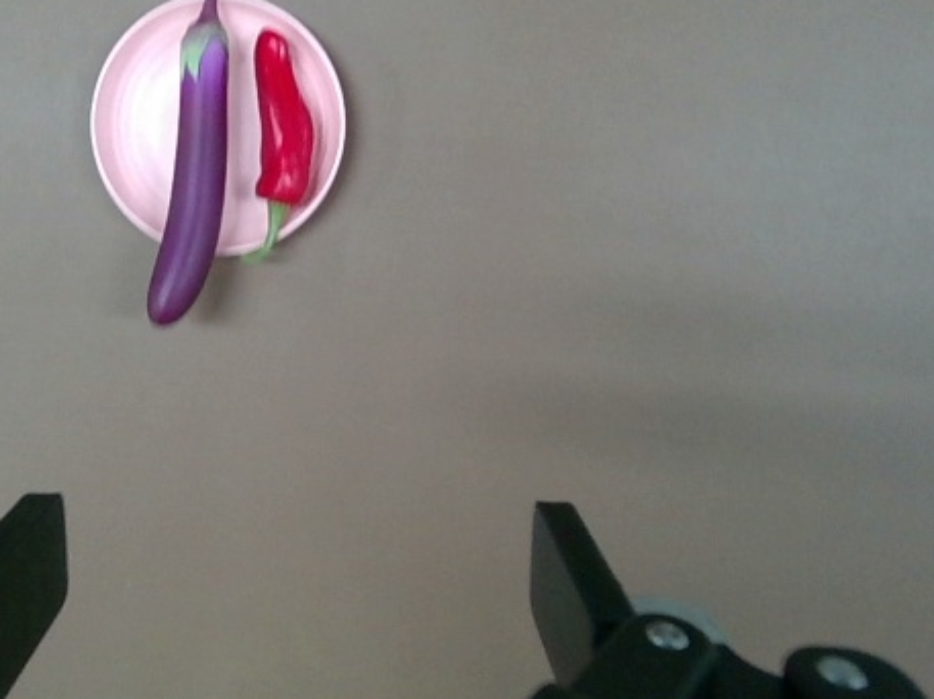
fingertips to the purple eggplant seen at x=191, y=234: 43.2 centimeters
